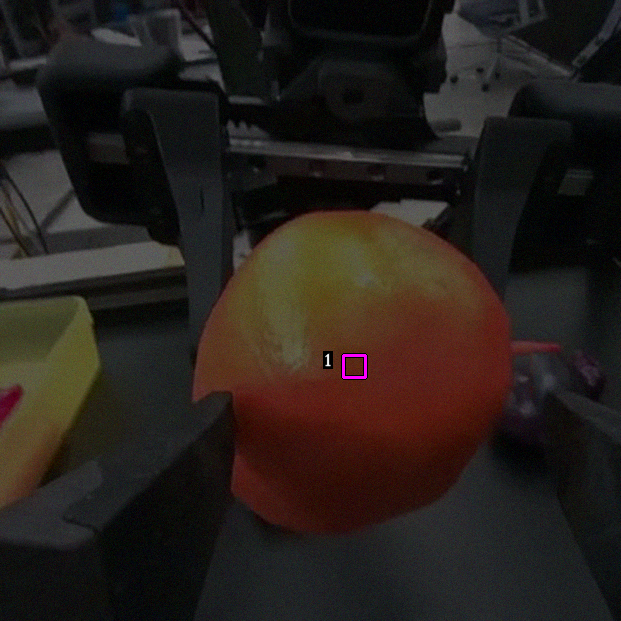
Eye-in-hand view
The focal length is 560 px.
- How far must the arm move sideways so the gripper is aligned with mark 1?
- left 0.8 cm
